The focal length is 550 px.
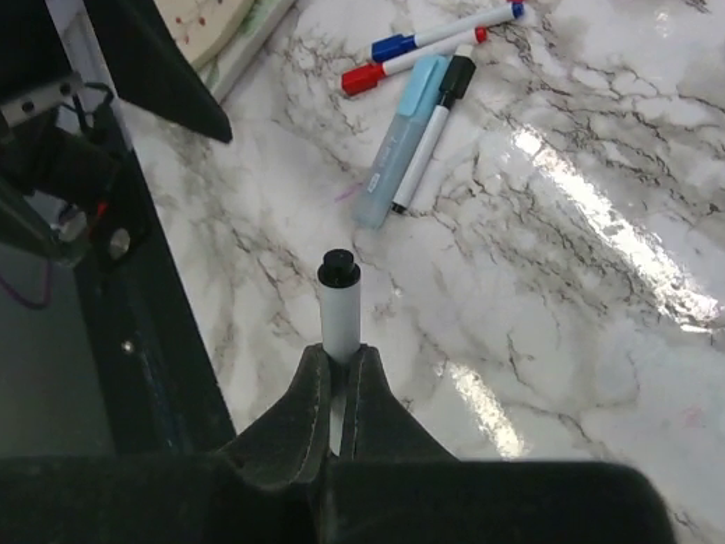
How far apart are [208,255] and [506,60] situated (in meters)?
0.266

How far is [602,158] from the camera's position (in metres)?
0.289

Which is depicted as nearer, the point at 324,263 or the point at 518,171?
the point at 324,263

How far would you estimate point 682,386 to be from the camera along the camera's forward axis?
0.243m

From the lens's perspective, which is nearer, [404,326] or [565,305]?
[565,305]

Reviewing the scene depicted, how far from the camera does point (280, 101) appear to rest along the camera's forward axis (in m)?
0.444

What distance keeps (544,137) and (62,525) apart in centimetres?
31.6

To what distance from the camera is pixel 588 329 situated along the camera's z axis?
27.2cm

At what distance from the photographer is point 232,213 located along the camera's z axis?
1.456 feet

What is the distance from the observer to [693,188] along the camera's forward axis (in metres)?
0.261

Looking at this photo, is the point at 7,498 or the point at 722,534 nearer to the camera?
the point at 7,498

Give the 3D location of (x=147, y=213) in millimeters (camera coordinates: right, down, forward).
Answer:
(-198, -54, 507)

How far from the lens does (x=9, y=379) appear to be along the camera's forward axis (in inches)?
22.74

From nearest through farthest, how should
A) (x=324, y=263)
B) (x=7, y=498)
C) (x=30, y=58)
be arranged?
(x=7, y=498), (x=324, y=263), (x=30, y=58)

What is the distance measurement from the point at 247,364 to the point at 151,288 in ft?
0.463

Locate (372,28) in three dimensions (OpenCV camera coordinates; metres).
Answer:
(0.007, -0.178, 0.406)

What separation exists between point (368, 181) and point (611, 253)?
0.155 m

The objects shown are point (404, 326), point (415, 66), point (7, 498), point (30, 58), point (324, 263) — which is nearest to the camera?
point (7, 498)

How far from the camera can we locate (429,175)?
0.347 m

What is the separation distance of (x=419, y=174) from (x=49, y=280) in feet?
1.442

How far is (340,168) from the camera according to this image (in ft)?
1.282

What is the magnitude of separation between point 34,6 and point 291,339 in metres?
0.232

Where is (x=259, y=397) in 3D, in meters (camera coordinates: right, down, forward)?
(-0.072, 0.087, 0.380)
